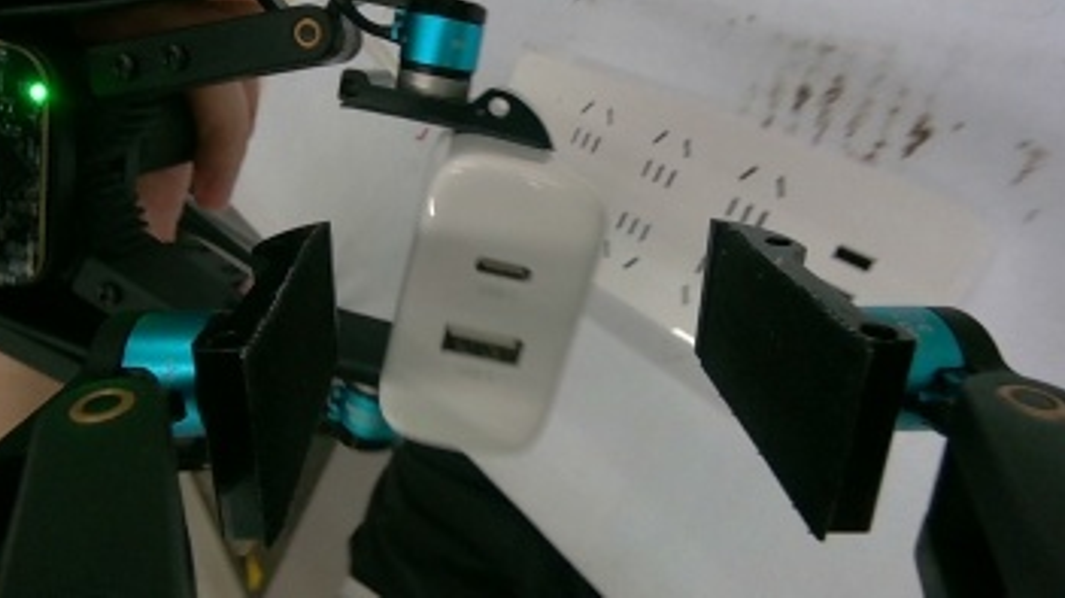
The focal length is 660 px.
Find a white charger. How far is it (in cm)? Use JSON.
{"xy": [502, 256], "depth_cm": 12.5}
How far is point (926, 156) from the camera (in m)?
0.240
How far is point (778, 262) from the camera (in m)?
0.086
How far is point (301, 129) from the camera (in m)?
0.537
